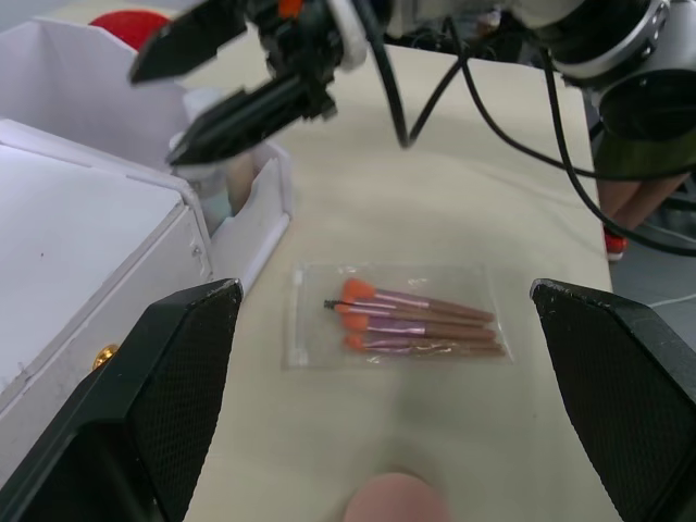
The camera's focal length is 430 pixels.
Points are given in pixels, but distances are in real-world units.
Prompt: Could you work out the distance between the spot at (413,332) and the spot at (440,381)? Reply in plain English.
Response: The 3D distance between the spot at (413,332) and the spot at (440,381) comes to 3.8 cm.

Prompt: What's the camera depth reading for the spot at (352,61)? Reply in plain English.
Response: The camera is separated from the spot at (352,61) by 19.5 cm.

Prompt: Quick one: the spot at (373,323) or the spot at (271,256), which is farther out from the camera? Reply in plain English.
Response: In this photo, of the spot at (271,256) and the spot at (373,323), the more distant one is the spot at (271,256).

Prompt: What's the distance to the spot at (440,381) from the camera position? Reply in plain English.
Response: The distance from the camera to the spot at (440,381) is 27.8 cm.

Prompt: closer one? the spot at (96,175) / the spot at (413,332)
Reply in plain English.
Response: Of the spot at (96,175) and the spot at (413,332), the camera is closer to the spot at (96,175).

